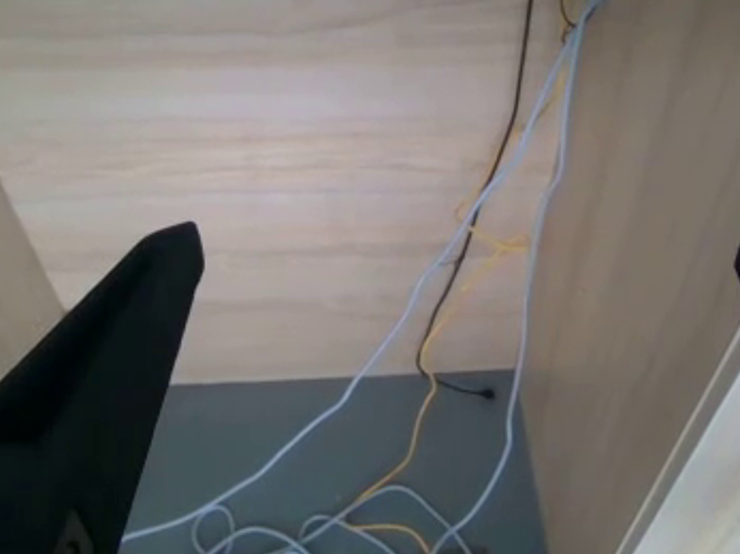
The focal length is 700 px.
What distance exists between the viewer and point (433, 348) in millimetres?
1108

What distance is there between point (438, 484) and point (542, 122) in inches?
21.06

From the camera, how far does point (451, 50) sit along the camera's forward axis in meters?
0.753

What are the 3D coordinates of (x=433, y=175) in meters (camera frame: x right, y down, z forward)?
(0.081, -0.123, 0.871)

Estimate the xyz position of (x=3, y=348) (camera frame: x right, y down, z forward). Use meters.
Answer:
(-0.430, 0.085, 0.879)

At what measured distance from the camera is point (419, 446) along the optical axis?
1065 millimetres

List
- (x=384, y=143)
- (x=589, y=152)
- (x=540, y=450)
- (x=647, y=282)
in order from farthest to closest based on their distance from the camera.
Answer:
(x=540, y=450), (x=384, y=143), (x=589, y=152), (x=647, y=282)

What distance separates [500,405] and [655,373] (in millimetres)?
540

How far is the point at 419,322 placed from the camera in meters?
1.065

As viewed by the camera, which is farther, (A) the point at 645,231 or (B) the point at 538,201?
(B) the point at 538,201

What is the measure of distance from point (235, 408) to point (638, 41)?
31.88 inches

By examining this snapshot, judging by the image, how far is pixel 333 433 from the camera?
3.581 feet

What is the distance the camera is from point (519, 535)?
971 mm

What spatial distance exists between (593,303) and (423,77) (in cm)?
30.5

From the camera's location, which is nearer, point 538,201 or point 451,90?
point 451,90

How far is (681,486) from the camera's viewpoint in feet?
1.758

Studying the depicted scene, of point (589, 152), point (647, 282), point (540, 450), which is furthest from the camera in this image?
point (540, 450)

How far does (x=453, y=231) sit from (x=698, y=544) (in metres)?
0.474

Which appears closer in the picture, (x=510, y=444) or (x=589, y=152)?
(x=589, y=152)

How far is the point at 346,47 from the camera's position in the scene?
2.476ft

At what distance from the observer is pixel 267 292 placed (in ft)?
3.367

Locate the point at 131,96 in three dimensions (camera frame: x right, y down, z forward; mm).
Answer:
(-258, -197, 800)

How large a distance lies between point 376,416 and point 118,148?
1.757 feet
